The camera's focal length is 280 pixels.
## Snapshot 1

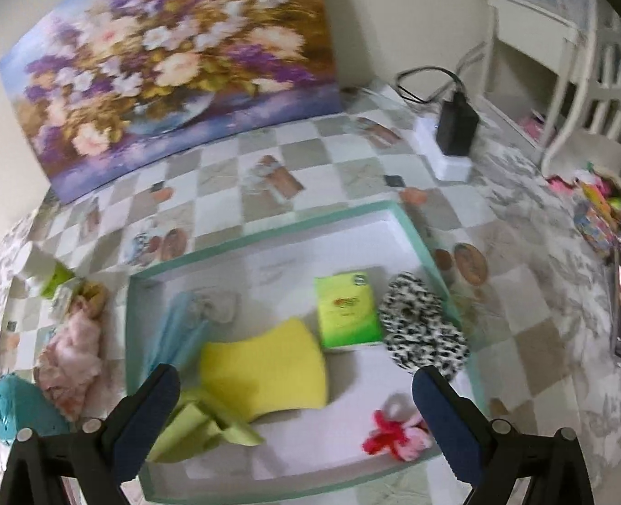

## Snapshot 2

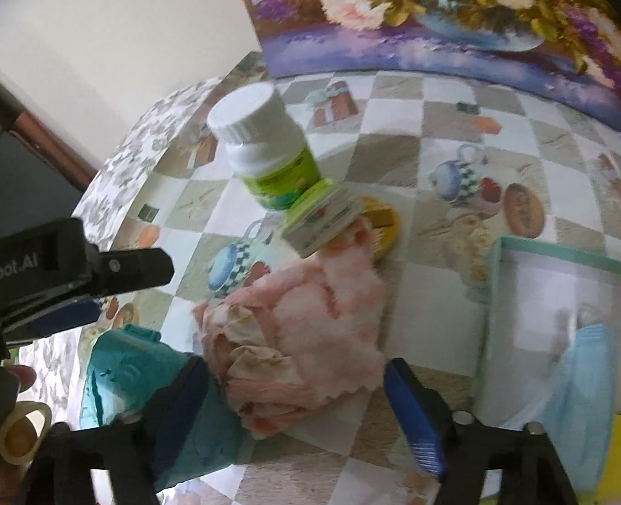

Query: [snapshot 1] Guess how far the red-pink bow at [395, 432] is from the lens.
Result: 16.8 cm
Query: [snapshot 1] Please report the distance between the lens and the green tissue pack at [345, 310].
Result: 21.9 cm
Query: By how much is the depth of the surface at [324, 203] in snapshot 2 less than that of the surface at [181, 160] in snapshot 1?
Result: 25.7 cm
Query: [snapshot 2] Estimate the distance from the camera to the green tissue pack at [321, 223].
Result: 15.5 cm
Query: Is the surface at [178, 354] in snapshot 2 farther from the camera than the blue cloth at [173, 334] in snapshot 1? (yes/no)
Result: no
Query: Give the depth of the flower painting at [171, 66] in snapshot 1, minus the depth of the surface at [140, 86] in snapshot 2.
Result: -22.1 cm
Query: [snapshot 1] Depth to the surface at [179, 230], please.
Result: 32.4 cm
